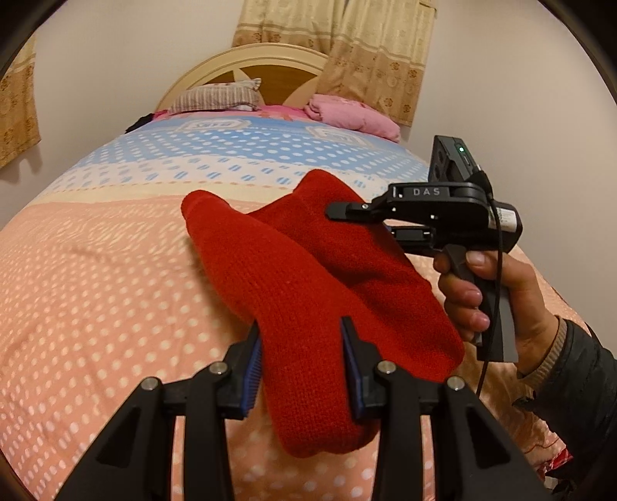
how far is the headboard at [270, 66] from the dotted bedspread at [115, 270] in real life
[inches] 68.4 in.
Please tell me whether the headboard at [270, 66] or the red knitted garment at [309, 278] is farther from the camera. The headboard.
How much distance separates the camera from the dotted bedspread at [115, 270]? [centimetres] 22.4 cm.
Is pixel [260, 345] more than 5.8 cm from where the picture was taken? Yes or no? Yes.
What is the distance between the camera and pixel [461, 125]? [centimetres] 128.1 cm.
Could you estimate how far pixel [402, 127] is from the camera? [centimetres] 164.2 cm.
